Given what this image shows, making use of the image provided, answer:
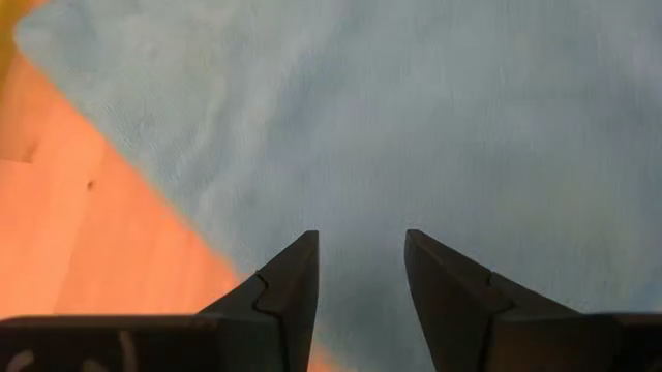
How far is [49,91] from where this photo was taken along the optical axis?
187 millimetres

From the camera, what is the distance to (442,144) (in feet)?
0.410

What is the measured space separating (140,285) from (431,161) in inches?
5.31

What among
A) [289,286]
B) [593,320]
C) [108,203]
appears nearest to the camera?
[593,320]

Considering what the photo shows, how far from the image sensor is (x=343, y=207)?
0.130m

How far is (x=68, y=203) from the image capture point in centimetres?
16.7

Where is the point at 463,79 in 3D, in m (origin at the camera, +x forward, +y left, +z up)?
(0.128, -0.050, 0.042)

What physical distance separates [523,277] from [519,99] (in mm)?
63

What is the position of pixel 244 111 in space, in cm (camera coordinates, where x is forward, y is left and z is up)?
(15.0, 4.0, 3.5)

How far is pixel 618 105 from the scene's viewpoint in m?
0.112

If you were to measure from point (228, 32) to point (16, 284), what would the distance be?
0.163 m

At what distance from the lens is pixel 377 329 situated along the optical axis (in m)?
0.118

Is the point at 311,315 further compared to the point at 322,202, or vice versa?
the point at 322,202

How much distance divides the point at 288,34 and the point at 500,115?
0.098m

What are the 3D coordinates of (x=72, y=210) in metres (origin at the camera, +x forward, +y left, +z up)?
(0.165, 0.130, -0.010)

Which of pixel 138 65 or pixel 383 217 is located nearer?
pixel 383 217

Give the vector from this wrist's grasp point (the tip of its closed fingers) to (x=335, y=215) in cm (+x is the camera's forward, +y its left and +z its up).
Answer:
(2.1, 0.9, 0.9)

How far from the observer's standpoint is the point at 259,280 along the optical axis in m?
0.070

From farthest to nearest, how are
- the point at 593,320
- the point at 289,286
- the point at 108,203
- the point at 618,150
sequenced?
the point at 108,203, the point at 618,150, the point at 289,286, the point at 593,320

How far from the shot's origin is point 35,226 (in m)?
0.169

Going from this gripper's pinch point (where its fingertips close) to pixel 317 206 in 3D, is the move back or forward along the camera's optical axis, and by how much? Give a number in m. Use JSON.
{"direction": "forward", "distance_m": 0.023}

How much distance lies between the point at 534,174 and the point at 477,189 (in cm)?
1.9

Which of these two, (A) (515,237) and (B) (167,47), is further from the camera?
(B) (167,47)

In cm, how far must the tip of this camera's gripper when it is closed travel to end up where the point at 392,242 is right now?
1.7

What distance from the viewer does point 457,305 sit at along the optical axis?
71 mm

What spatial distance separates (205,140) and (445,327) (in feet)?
0.413

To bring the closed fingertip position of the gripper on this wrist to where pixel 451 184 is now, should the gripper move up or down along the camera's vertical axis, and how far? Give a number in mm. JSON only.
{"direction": "up", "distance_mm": 21}
